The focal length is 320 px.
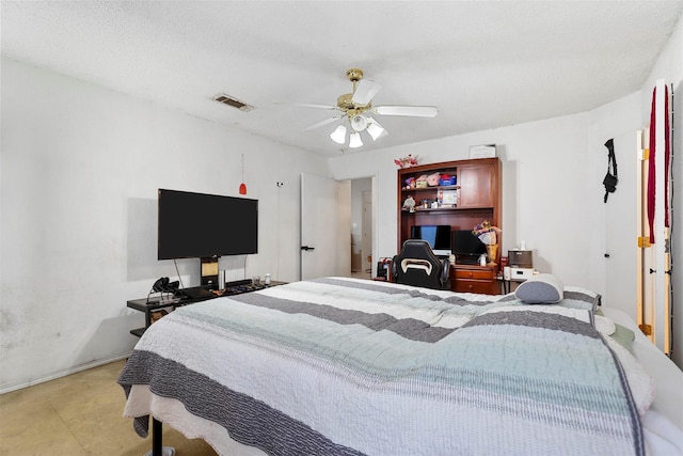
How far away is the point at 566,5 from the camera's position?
1906 millimetres

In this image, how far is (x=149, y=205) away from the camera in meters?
3.33

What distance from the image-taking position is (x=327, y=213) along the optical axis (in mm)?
5379

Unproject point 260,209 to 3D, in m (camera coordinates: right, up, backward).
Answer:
(-1.12, 0.25, -4.43)

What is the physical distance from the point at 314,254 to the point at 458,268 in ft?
7.31

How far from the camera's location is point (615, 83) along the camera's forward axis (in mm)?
2926

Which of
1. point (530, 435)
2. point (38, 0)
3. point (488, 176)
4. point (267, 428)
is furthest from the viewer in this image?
point (488, 176)

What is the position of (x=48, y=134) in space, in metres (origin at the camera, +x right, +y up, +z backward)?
(-2.47, 0.79, -2.70)

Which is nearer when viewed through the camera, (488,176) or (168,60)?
(168,60)

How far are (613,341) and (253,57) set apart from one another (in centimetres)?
269

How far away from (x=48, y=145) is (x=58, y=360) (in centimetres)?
182

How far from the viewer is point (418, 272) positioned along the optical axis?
3.52 metres

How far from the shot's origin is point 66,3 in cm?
191

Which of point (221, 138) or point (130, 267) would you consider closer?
point (130, 267)

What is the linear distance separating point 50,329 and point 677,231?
4.78 metres

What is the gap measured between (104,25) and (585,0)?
2994 millimetres

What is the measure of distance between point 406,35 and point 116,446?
310 centimetres

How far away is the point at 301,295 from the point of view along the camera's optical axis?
6.35 ft

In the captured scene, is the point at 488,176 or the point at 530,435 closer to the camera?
the point at 530,435

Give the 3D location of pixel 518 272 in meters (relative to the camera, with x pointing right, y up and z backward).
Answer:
(2.02, -0.51, -3.64)

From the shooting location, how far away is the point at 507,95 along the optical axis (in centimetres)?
316

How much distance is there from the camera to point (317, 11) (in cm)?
194

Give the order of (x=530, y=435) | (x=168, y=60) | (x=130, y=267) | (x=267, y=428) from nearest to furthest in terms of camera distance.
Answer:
(x=530, y=435) → (x=267, y=428) → (x=168, y=60) → (x=130, y=267)
